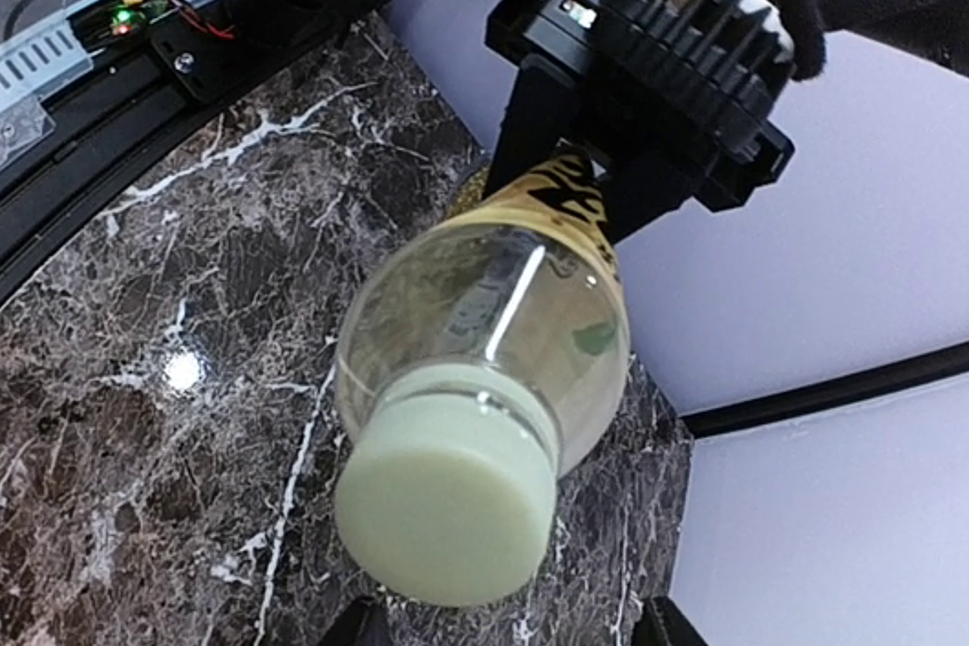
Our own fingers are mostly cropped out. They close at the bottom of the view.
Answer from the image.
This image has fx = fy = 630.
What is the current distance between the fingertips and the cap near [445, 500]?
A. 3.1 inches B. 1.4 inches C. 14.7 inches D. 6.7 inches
B. 1.4 inches
